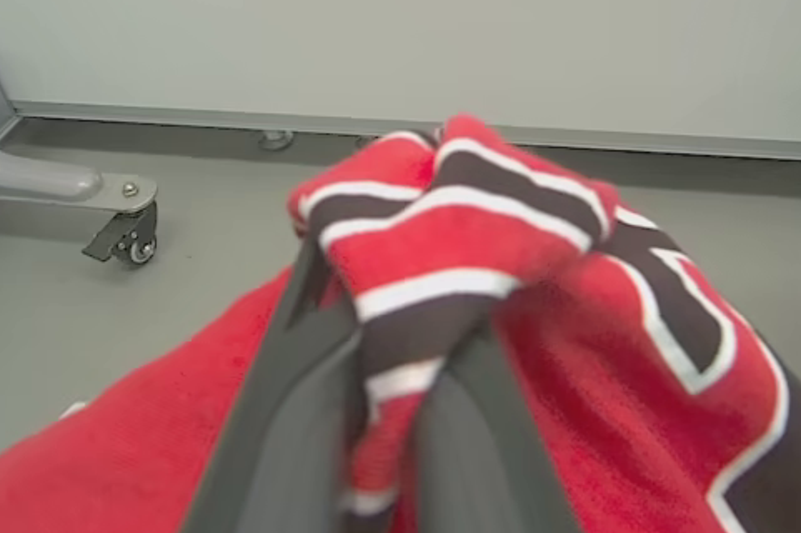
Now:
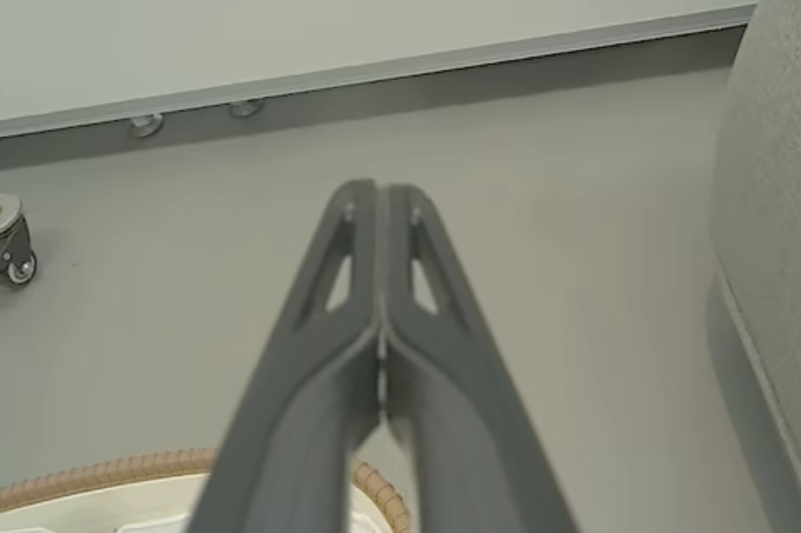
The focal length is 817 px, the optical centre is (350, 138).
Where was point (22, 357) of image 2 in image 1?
[127, 332]
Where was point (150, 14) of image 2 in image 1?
[313, 38]
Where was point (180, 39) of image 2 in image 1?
[334, 67]
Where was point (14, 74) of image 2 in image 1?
[172, 67]
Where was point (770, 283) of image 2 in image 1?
out of view
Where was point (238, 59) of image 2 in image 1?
[384, 96]
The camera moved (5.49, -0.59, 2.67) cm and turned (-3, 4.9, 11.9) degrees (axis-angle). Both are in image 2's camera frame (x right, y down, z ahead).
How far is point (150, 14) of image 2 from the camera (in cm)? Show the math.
In image 1: (313, 38)
Lens distortion: small
With the camera's turn undone = (313, 38) rotated by (3, -4.9, -11.9) degrees = (218, 11)
Disparity in x = 218 - 150 = 68 px
Pixels from centre = 218 - 350 = -132 px
Depth = (focal length × move right - pixels from centre × move ahead) / disparity = (817 × 5.49 - (-132) × 2.67) / 68 = (4485.33 - (-352.44)) / 68 = 4837.77 / 68 = 71.1 cm
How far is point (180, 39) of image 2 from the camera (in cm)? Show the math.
In image 1: (334, 67)
Lens distortion: small
With the camera's turn undone = (334, 67) rotated by (3, -4.9, -11.9) degrees = (245, 36)
Disparity in x = 245 - 180 = 65 px
Pixels from centre = 245 - 350 = -105 px
Depth = (focal length × move right - pixels from centre × move ahead) / disparity = (817 × 5.49 - (-105) × 2.67) / 65 = (4485.33 - (-280.35)) / 65 = 4765.68 / 65 = 73.3 cm
